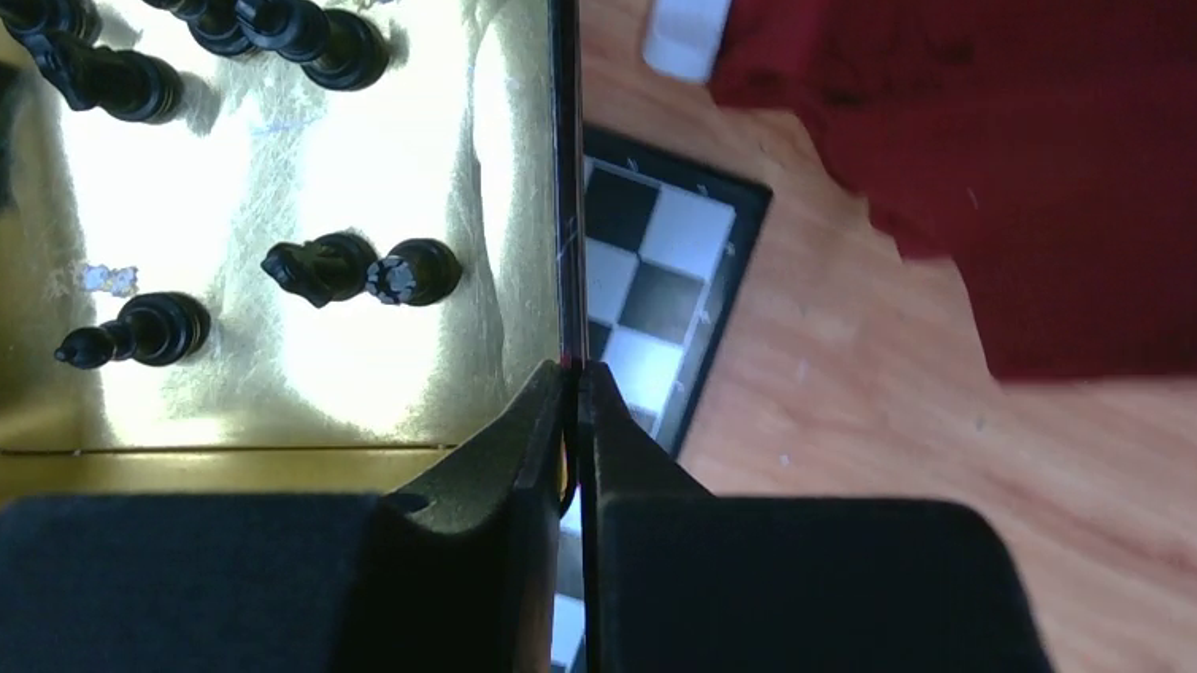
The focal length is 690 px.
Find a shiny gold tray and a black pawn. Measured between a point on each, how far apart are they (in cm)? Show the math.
Shiny gold tray: at (324, 399), depth ≈ 18.3 cm
Black pawn: at (156, 332), depth ≈ 17.4 cm
Offset in the image plane ≈ 4.4 cm
Depth offset = 18.3 - 17.4 = 0.9 cm
Total distance = √(offset in the image plane² + depth offset²) = √(4.4² + 0.9²) = 4.5 cm
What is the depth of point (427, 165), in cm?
17.2
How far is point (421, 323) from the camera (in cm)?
17.9
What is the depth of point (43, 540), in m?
0.03
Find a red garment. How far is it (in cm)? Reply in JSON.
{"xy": [1002, 15], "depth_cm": 21.7}
